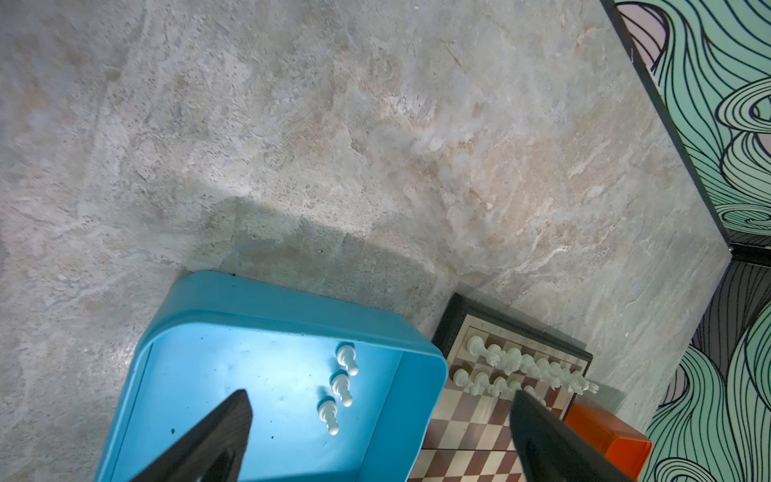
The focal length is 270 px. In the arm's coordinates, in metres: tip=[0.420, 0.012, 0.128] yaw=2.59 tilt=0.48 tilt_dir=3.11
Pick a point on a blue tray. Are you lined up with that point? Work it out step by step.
Blue tray: at (204, 323)
Going straight down, the gripper lands at: (310, 284)
Offset right in the picture ≈ -0.057 m
Offset up in the picture ≈ 0.013 m (measured in the arm's xy plane; from this camera angle, the point appears below the landing spot)
Picture right, in the arm's axes = (cos(yaw), sin(yaw)) = (cos(2.59), sin(2.59)) = (-0.852, 0.524)
Picture up, in the arm's axes = (-sin(yaw), cos(yaw)) = (-0.524, -0.852)
Move = offset right · picture right + offset up · picture up = -0.057 · (-0.852, 0.524) + 0.013 · (-0.524, -0.852) = (0.042, -0.041) m
Goal = tip + move = (0.420, 0.012) + (0.042, -0.041) = (0.462, -0.029) m
Length of the move = √(0.042² + (-0.041)²) = 0.059 m
Lined up (within 0.02 m)? 0.059 ≥ 0.02, so no
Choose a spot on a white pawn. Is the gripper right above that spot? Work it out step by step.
White pawn: at (327, 410)
Going straight down, the gripper lands at: (310, 284)
Offset right in the picture ≈ 0.007 m
Offset up in the picture ≈ -0.100 m
Picture right, in the arm's axes = (cos(yaw), sin(yaw)) = (cos(2.59), sin(2.59)) = (-0.852, 0.524)
Picture up, in the arm's axes = (-sin(yaw), cos(yaw)) = (-0.524, -0.852)
Move = offset right · picture right + offset up · picture up = 0.007 · (-0.852, 0.524) + (-0.100) · (-0.524, -0.852) = (0.046, 0.089) m
Goal = tip + move = (0.420, 0.012) + (0.046, 0.089) = (0.466, 0.101) m
Length of the move = √(0.046² + 0.089²) = 0.100 m
Lined up (within 0.02 m)? 0.100 ≥ 0.02, so no
